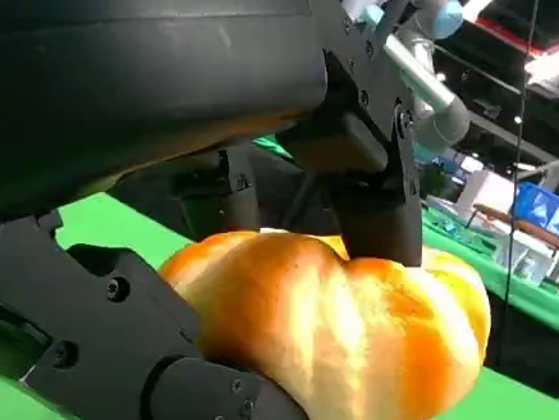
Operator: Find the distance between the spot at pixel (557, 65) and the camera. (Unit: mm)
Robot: 5122 millimetres
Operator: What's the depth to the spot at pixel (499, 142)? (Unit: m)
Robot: 5.348 metres
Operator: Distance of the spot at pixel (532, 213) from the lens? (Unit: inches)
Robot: 36.4 inches
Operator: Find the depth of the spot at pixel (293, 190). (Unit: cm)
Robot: 84.8 centimetres
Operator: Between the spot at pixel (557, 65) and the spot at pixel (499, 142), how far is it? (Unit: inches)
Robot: 38.5 inches
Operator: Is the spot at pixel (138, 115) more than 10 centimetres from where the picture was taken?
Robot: no
